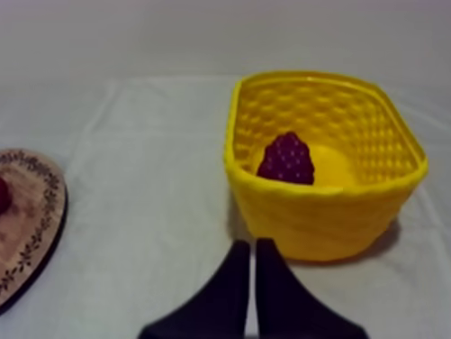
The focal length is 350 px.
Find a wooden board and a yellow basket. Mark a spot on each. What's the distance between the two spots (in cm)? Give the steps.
Wooden board: at (5, 243), depth: about 30.4 cm
Yellow basket: at (324, 219), depth: about 26.5 cm
Offset across the image: about 33.7 cm
Depth offset = 30.4 - 26.5 = 3.9 cm
Distance = sqrt(offset across the image^2 + depth offset^2) = sqrt(33.7^2 + 3.9^2) = 33.9 cm
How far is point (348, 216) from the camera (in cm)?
26.4
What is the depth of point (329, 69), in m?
0.617
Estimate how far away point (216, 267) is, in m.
0.314
